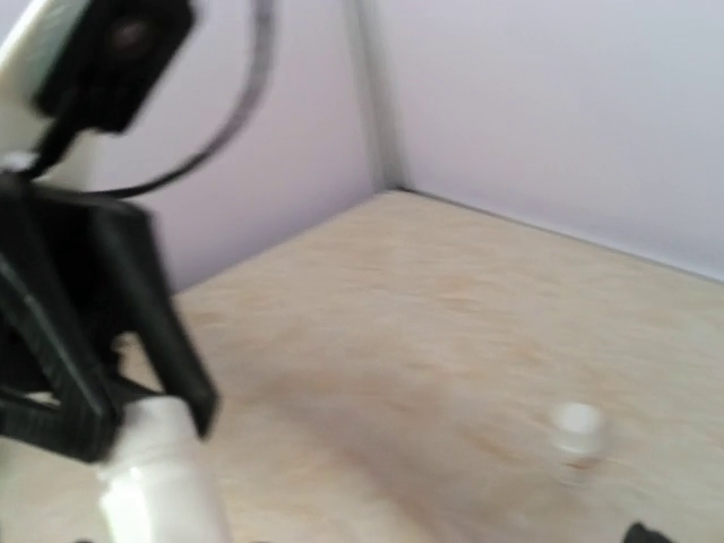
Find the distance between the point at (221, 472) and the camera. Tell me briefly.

The camera is 18.8 inches from the point at (221, 472).

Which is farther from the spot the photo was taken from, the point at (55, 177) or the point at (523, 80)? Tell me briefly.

The farther one is the point at (523, 80).

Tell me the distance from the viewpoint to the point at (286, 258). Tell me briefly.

Maybe 32.2 inches.

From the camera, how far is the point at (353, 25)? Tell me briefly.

About 34.8 inches from the camera.

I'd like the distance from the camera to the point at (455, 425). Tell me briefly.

Around 18.7 inches.

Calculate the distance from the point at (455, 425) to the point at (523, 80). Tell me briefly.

Roughly 18.1 inches in a straight line.

